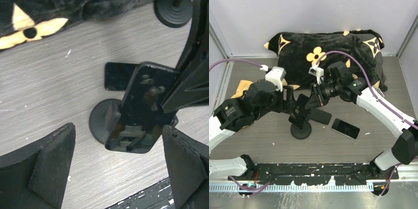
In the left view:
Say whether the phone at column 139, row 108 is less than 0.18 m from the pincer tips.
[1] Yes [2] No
1
